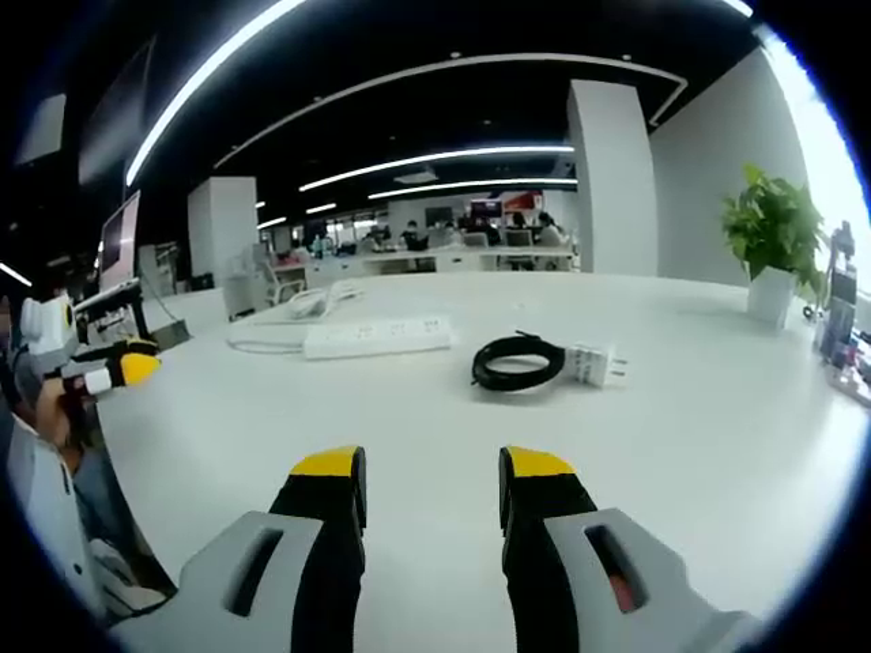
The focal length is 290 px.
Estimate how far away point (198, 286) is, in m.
3.431
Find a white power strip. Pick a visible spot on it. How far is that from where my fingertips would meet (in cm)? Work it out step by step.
Where the fingertips would meet: at (456, 443), depth: about 12.8 cm
White power strip: at (413, 333), depth: about 37.4 cm
Forward = object depth - fingertip depth = 37.4 - 12.8 = 24.6 cm
Right of the fingertips: about -3.7 cm
Down from the fingertips: about -4.6 cm
Distance = sqrt(forward^2 + right^2 + down^2) = sqrt(24.6^2 + (-3.7)^2 + (-4.6)^2) = 25.3 cm
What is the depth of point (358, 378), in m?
0.311
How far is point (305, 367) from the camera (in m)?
0.347
